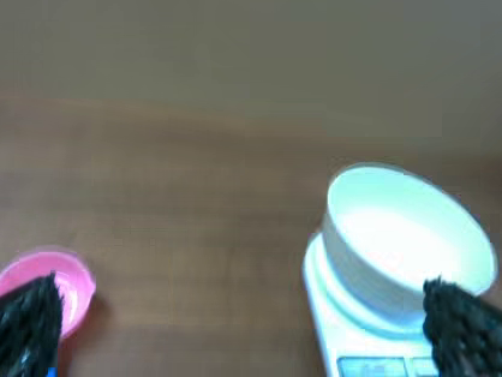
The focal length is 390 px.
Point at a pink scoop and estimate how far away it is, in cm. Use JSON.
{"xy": [46, 261], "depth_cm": 32.5}
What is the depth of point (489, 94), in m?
0.68
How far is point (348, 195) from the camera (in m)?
0.43
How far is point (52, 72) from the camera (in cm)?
58.4
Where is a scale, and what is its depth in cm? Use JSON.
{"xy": [368, 315], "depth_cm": 35.9}
